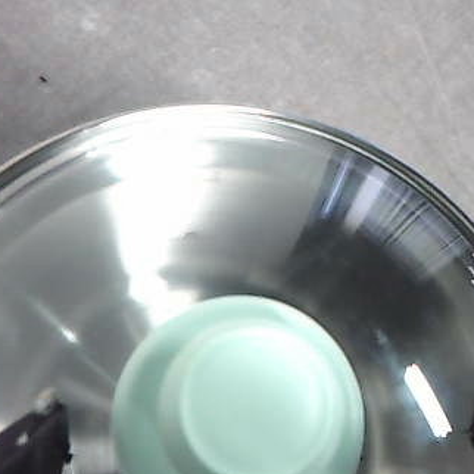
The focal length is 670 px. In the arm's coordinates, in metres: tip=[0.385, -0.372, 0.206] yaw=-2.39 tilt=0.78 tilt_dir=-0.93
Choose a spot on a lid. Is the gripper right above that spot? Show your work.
Lid: pixel (53, 280)
Going straight down, the gripper lands at: (278, 418)
Gap right in the image: about -0.049 m
Gap up in the image: about 0.037 m
Image right, in the arm's axes = (cos(yaw), sin(yaw)) = (cos(-2.39), sin(-2.39)) = (-0.731, -0.683)
Image up, in the arm's axes = (-sin(yaw), cos(yaw)) = (0.683, -0.731)
Move = gap right * image right + gap up * image up = -0.049 * (-0.731, -0.683) + 0.037 * (0.683, -0.731) = (0.061, 0.006) m
New position = tip + move = (0.385, -0.372) + (0.061, 0.006) = (0.446, -0.366) m
Distance to move = sqrt(0.061^2 + 0.006^2) = 0.061 m
Lined up (within 0.02 m)? 0.061 >= 0.02, so no
